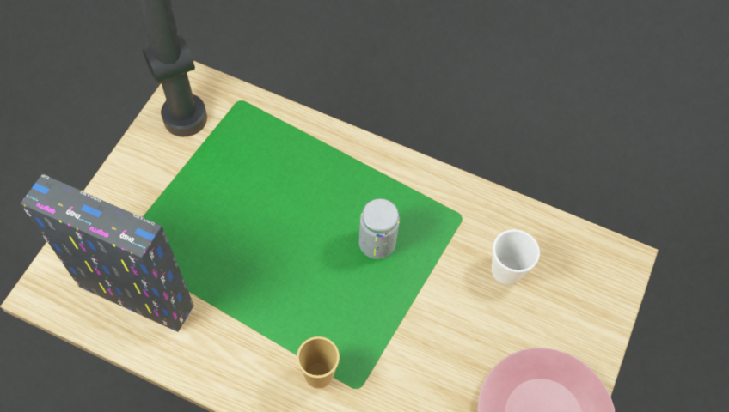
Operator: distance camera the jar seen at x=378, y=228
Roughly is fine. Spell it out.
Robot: one hundred thirty-eight centimetres
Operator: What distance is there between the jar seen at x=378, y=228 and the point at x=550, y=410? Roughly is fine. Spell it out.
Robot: forty-one centimetres
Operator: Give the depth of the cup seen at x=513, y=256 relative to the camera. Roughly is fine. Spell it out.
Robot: one hundred forty-eight centimetres
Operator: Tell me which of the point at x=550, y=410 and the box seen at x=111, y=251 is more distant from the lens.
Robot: the point at x=550, y=410
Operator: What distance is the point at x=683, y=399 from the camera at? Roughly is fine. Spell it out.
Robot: two hundred thirty-five centimetres
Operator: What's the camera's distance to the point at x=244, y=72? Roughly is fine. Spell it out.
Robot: two hundred eighty-three centimetres
